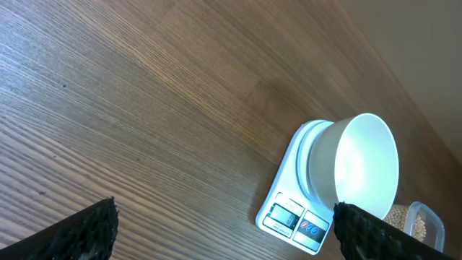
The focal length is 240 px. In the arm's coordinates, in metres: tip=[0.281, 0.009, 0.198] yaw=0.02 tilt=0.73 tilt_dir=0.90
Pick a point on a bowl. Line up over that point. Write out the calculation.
Bowl: at (362, 166)
Spot straight below the gripper: (142, 171)
Error right in the picture ≈ 0.364 m
Error up in the picture ≈ -0.001 m
Picture right, in the arm's axes = (cos(yaw), sin(yaw)) = (cos(0.02), sin(0.02)) = (1.000, 0.020)
Picture up, in the arm's axes = (-sin(yaw), cos(yaw)) = (-0.020, 1.000)
Move = error right × picture right + error up × picture up = 0.364 × (1.000, 0.020) + (-0.001) × (-0.020, 1.000) = (0.364, 0.006) m
Target = tip + move = (0.281, 0.009) + (0.364, 0.006) = (0.645, 0.015) m
Length of the move = √(0.364² + 0.006²) = 0.364 m
Already lined up (within 0.02 m)? 0.364 ≥ 0.02, so no
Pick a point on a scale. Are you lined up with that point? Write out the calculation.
Scale: at (296, 216)
Spot straight below the gripper: (142, 171)
Error right in the picture ≈ 0.236 m
Error up in the picture ≈ -0.080 m
Picture right, in the arm's axes = (cos(yaw), sin(yaw)) = (cos(0.02), sin(0.02)) = (1.000, 0.020)
Picture up, in the arm's axes = (-sin(yaw), cos(yaw)) = (-0.020, 1.000)
Move = error right × picture right + error up × picture up = 0.236 × (1.000, 0.020) + (-0.080) × (-0.020, 1.000) = (0.238, -0.075) m
Target = tip + move = (0.281, 0.009) + (0.238, -0.075) = (0.519, -0.066) m
Length of the move = √(0.238² + (-0.075)²) = 0.250 m
Lined up (within 0.02 m)? 0.250 ≥ 0.02, so no
